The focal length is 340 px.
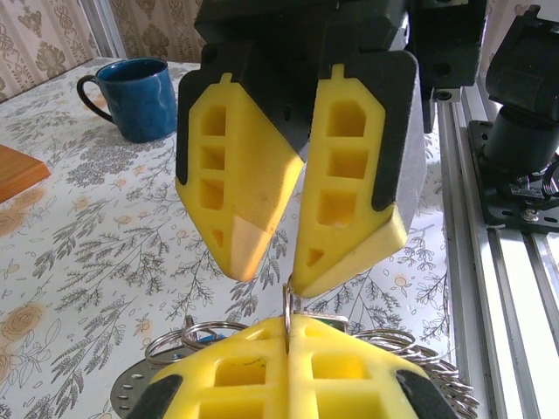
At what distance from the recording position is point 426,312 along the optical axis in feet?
0.833

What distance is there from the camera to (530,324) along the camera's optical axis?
244 mm

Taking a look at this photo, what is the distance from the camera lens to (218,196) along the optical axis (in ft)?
0.388

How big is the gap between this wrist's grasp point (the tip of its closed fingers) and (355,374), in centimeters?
2.6

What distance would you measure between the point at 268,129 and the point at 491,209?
28.6cm

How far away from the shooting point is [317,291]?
0.323ft

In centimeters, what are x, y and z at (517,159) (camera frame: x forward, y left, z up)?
(34.0, -23.7, 5.1)

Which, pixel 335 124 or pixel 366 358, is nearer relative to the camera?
pixel 366 358

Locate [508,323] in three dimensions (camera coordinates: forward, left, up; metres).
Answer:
(0.245, -0.165, -0.083)

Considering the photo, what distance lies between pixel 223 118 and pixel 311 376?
0.084 metres

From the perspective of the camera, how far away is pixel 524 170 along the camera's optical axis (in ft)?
1.128

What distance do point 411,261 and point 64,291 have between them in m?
0.293

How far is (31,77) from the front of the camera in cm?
63.5

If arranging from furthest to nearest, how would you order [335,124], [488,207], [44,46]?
[44,46]
[488,207]
[335,124]

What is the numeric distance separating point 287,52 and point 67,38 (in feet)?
2.568

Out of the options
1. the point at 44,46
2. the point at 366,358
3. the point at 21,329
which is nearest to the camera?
the point at 366,358

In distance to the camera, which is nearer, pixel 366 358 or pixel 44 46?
pixel 366 358

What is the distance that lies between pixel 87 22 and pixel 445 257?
2.750 feet

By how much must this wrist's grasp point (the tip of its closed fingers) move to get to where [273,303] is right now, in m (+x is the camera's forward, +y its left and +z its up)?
(0.171, 0.009, -0.038)

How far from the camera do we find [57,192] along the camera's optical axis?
0.383 metres

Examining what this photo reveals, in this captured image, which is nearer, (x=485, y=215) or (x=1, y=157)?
(x=485, y=215)

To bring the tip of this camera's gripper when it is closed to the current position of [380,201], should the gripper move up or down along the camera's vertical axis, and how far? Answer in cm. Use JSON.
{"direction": "up", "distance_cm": 3.7}

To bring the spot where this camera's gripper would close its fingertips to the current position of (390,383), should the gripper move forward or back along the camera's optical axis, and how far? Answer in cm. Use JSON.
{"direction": "back", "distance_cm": 3.4}

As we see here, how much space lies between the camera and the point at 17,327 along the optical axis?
0.843ft

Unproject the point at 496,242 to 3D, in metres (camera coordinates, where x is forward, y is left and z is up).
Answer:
(0.306, -0.194, -0.029)

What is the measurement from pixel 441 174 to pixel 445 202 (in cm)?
4.9

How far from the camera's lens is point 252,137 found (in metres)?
0.114
